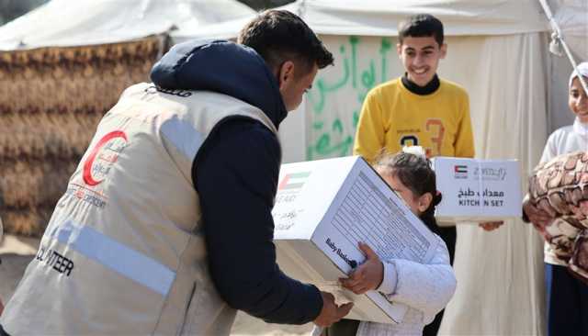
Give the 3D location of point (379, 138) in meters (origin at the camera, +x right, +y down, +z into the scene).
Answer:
(0.43, -0.15, 4.52)

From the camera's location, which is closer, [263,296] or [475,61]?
[263,296]

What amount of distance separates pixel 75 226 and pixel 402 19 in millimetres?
4173

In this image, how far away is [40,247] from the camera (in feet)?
7.45

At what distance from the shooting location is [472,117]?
231 inches

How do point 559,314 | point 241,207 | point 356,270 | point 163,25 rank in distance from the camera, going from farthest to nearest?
point 163,25, point 559,314, point 356,270, point 241,207

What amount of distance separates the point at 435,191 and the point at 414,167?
6.4 inches

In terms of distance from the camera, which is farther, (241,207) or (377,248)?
(377,248)

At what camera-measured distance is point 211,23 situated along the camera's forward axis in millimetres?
8500

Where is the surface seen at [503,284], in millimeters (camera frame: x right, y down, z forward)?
(1326, 734, 5695)

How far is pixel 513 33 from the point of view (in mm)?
5727

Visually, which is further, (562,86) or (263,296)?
(562,86)

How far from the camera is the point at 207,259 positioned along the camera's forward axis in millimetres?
2152

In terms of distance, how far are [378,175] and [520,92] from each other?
337cm

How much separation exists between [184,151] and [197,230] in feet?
0.64

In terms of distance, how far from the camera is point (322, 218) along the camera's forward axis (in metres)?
2.41

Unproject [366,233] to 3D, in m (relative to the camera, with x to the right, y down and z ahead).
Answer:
(0.20, 0.18, 2.53)

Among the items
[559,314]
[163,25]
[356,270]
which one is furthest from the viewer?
[163,25]

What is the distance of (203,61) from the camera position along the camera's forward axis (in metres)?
2.19

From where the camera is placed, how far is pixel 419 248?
8.85 feet

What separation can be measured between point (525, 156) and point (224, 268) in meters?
3.94

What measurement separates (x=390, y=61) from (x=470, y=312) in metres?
1.82

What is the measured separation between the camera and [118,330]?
2.06m
